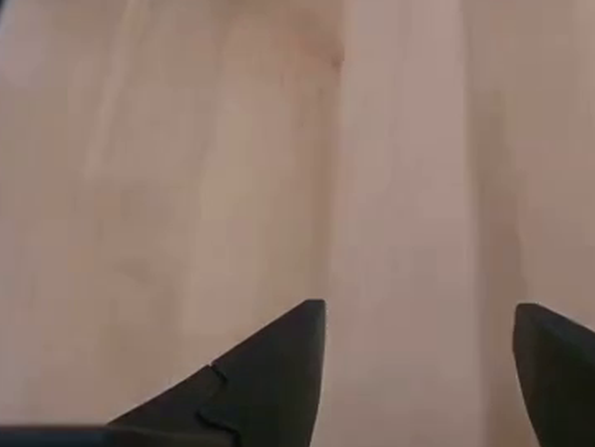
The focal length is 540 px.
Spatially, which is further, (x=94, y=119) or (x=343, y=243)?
(x=94, y=119)

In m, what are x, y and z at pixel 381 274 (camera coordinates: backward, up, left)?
(-0.164, -0.016, -0.026)

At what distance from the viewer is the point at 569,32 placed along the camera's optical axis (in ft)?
0.60

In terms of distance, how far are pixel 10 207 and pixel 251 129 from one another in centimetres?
9.0

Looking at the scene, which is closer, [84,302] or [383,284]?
[383,284]

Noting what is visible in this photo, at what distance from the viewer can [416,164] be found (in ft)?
0.58

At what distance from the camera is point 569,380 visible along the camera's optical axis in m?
0.07

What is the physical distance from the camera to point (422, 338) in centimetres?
15.3

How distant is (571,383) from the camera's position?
0.07m

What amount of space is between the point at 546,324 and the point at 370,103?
121 mm

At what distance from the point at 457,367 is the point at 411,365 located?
0.043 ft

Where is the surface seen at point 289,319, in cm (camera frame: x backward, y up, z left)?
(-9.6, -1.7, 0.1)

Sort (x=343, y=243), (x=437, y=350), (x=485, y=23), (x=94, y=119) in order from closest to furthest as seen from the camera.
(x=437, y=350), (x=343, y=243), (x=485, y=23), (x=94, y=119)

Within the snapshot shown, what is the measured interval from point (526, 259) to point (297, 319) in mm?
92

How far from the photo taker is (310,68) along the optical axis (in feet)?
0.66

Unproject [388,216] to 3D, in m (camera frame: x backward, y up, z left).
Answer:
(-0.171, 0.002, -0.030)

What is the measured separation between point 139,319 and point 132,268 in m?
0.02

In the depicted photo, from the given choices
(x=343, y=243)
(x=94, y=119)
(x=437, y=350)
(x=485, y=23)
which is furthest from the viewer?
(x=94, y=119)

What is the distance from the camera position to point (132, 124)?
210 mm

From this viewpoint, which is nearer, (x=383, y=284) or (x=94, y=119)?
(x=383, y=284)

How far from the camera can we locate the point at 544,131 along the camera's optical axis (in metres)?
0.17

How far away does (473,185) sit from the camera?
6.62 inches

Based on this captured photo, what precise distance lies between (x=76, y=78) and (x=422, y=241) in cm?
15.2
